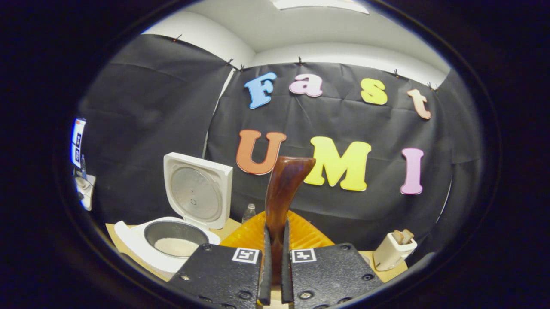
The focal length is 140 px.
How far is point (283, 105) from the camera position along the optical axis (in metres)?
0.90

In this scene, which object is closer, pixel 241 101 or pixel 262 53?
pixel 241 101

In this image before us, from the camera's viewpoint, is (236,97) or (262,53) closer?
(236,97)

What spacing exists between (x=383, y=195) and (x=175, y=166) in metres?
0.93

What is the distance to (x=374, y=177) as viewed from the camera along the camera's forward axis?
0.61m

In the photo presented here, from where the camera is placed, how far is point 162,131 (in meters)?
0.74

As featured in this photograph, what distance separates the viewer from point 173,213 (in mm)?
739

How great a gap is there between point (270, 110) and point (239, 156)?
0.42 meters

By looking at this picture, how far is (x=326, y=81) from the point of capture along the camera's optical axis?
2.668 ft

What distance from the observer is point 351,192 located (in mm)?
637

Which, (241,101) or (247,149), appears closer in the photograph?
(247,149)

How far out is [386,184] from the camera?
22.17 inches

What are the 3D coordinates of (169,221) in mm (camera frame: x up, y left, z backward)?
(-251, 365, -313)

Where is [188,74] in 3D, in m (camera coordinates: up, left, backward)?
(0.783, 0.730, -0.758)

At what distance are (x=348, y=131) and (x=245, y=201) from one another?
78.5 cm

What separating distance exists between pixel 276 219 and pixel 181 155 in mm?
376

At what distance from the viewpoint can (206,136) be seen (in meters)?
1.03

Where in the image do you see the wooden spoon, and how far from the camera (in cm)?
[281, 193], 9.3 cm
